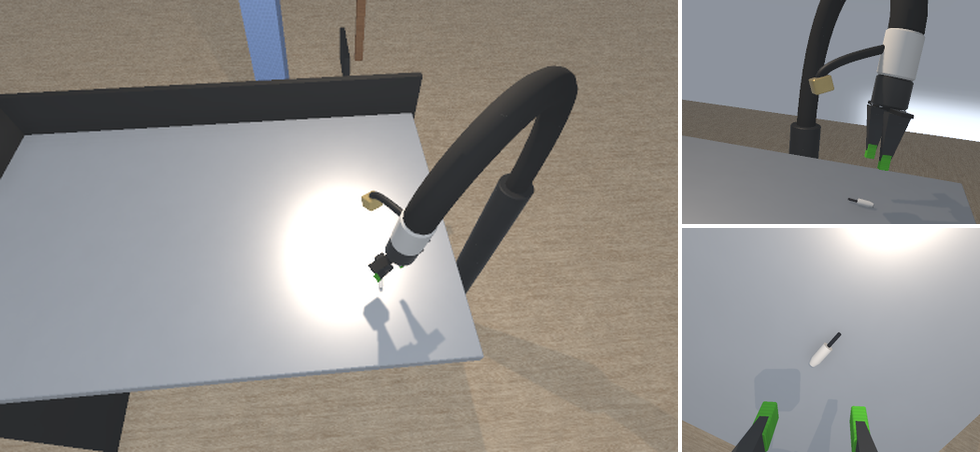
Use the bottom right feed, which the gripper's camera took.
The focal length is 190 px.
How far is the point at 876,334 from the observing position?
187mm

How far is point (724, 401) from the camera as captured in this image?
8.96 inches

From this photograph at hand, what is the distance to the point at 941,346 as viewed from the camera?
18.6 cm

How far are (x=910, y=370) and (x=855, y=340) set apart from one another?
0.066 meters

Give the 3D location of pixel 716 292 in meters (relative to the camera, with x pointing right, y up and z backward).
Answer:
(-0.111, 0.046, -0.184)

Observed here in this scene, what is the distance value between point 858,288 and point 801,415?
156mm

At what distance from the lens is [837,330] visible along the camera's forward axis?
0.188 metres

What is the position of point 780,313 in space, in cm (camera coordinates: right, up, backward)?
(-5.0, 2.6, -18.7)

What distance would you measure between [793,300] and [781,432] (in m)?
0.161

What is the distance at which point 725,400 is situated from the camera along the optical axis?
0.744ft

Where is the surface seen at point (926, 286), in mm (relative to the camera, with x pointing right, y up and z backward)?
(84, 47, -169)

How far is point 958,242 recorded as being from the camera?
15.6 cm

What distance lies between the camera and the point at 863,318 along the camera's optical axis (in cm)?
18.3

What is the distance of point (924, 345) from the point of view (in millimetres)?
187

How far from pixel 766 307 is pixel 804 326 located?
0.135 feet

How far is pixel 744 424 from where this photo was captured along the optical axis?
0.237 m

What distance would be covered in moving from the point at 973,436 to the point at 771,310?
5.641 feet
